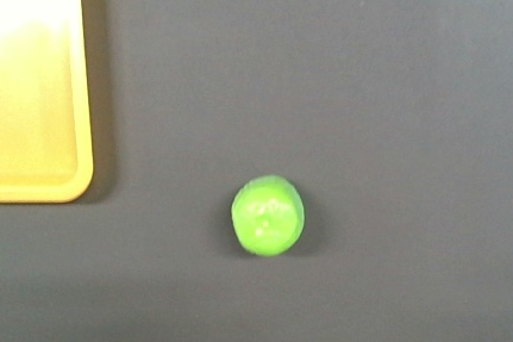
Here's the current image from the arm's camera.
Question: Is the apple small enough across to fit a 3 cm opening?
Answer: no

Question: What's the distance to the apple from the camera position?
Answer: ~42.2 cm

